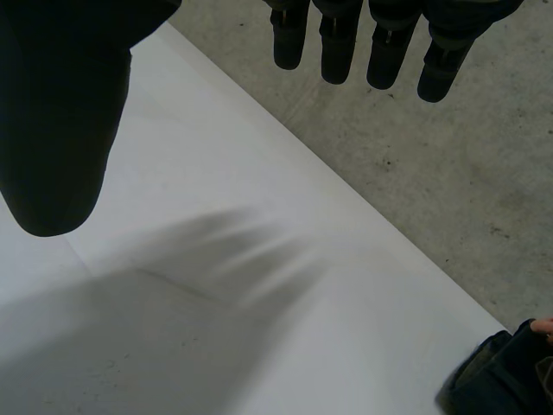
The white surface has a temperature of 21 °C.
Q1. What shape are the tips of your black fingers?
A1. Rounded

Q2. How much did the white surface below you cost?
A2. I can't tell from the photo

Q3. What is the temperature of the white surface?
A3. 21 °C

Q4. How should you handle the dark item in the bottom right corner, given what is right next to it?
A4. Carefully, as a person's hand may be there

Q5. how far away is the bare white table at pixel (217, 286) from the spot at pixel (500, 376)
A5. 20.4 centimetres

